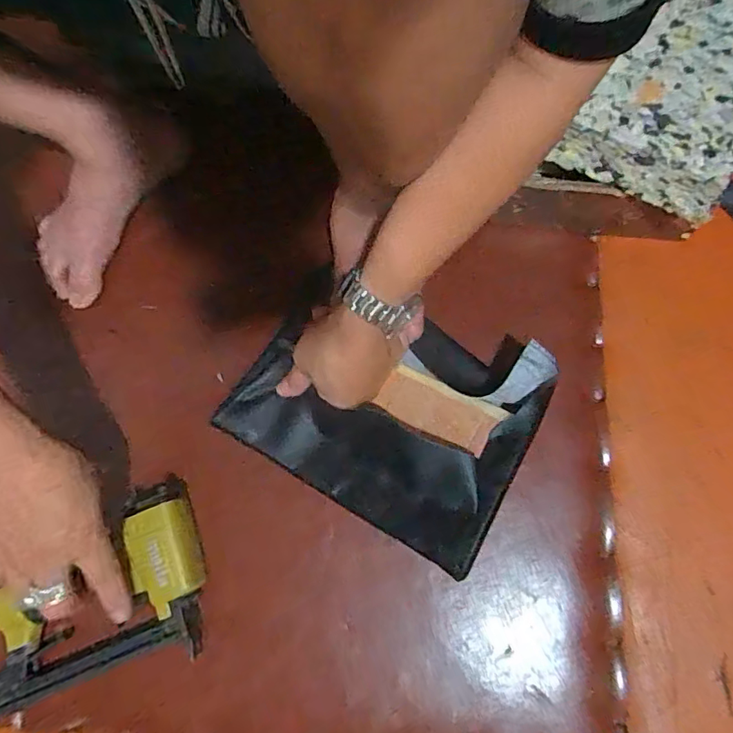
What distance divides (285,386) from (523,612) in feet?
0.98

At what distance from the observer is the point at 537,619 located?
44.7 centimetres

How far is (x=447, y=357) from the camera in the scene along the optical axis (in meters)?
0.51

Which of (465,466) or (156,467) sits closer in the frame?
(465,466)

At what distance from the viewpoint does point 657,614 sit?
17.11 inches

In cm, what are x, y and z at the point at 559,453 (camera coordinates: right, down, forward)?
(19.4, 8.4, 48.2)

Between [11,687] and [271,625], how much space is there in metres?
0.21

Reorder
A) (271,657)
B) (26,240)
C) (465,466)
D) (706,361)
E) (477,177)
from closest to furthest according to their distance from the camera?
(477,177), (465,466), (271,657), (706,361), (26,240)

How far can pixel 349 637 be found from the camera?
1.547ft

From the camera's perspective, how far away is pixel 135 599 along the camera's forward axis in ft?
1.56

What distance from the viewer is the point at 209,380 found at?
55.7 centimetres

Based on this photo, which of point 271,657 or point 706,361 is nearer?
point 271,657

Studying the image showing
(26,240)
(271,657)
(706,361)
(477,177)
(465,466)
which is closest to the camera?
(477,177)

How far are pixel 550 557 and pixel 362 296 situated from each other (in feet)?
0.98

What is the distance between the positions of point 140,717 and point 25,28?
657mm

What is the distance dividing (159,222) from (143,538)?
34.4 centimetres

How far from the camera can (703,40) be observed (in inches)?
16.33

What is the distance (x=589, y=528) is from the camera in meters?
0.46

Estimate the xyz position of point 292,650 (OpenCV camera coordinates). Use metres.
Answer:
(-0.060, 0.252, 0.485)

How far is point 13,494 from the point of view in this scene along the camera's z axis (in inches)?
15.68

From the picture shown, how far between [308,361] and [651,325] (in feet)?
1.47

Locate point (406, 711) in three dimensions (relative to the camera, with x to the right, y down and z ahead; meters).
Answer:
(0.039, 0.290, 0.449)

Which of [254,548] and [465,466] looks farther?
[254,548]
